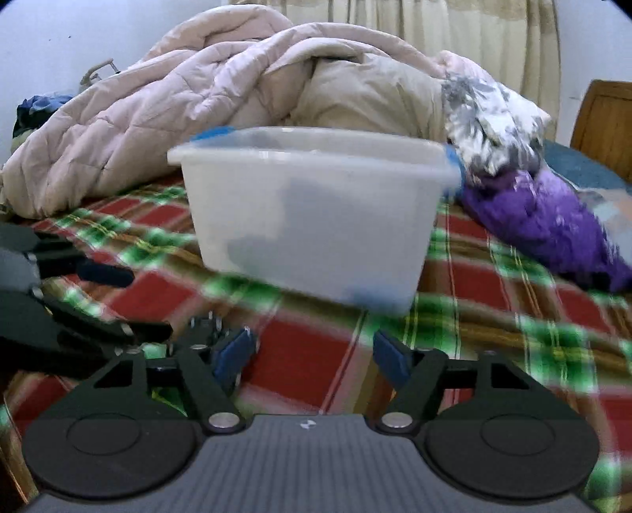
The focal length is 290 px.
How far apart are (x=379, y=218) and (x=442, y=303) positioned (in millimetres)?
122

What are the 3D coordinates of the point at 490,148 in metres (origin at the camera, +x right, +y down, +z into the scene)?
(0.327, -0.210, 0.439)

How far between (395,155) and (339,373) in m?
0.262

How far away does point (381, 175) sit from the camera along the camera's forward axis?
0.196 m

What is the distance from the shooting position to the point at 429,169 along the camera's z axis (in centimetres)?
18.1

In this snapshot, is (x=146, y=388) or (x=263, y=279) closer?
(x=146, y=388)

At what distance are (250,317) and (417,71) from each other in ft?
2.167

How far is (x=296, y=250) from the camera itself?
0.265 metres

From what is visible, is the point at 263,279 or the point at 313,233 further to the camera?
the point at 263,279

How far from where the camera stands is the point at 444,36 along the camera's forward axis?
1.331m

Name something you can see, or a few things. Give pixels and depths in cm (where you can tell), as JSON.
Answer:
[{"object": "rumpled pink quilt", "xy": [178, 103], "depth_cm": 53.2}, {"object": "translucent white plastic container", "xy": [316, 213], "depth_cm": 23.5}, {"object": "grey-white floral cloth", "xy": [494, 115], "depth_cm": 46.3}, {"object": "wooden headboard", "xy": [608, 118]}]

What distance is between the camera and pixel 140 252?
0.361 meters

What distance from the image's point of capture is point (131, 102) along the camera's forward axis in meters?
0.547

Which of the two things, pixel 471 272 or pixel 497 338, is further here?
pixel 471 272

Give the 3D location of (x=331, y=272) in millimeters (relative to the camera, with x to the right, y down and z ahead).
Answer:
(17, 8, 263)

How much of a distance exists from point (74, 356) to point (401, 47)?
0.907 m

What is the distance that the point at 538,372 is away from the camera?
191 millimetres

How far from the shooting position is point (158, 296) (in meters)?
0.279
